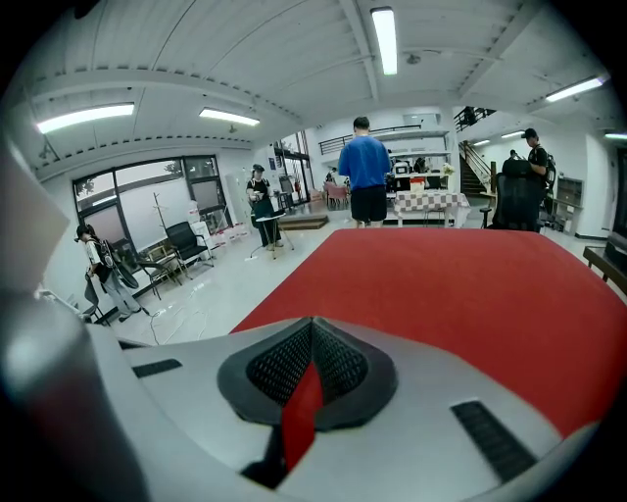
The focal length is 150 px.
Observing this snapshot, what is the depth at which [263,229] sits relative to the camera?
263.3 cm

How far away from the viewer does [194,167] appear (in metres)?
2.863

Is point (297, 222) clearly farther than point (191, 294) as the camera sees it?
Yes

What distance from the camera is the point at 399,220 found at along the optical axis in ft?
5.518

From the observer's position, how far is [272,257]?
7.831 ft

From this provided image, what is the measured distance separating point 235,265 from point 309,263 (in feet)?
8.013

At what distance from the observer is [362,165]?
1310 millimetres

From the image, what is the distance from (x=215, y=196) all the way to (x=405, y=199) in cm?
433.9

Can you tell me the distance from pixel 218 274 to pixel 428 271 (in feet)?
8.653

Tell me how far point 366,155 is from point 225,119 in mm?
2409

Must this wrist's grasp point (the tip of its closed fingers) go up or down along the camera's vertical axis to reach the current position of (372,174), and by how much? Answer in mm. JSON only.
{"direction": "up", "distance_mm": 776}

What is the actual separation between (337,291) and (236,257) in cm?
288.5

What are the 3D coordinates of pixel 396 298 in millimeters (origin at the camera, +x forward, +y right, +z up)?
(189, 115, -75)

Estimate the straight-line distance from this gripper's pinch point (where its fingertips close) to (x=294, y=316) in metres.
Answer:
0.101

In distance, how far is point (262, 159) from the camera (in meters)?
4.489

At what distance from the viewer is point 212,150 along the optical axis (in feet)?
10.083

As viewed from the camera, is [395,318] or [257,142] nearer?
[395,318]

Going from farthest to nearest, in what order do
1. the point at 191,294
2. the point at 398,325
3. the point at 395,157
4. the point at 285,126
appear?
1. the point at 285,126
2. the point at 395,157
3. the point at 191,294
4. the point at 398,325

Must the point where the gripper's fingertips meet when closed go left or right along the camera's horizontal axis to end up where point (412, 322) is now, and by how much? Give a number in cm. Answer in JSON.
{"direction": "right", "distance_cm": 12.3}

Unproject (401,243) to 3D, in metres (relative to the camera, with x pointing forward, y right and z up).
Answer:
(0.347, 0.218, 0.007)

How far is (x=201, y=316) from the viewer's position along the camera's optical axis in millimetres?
1278

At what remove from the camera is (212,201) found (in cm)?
342.4

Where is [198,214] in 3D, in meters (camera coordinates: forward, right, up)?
(2.672, -2.530, 0.690)

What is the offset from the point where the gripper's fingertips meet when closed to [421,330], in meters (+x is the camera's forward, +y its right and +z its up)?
(0.026, 0.127, -0.043)

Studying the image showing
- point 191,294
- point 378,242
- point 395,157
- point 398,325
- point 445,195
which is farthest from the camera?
point 395,157

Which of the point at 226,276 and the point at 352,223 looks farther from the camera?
the point at 352,223

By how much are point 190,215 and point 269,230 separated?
181.1cm
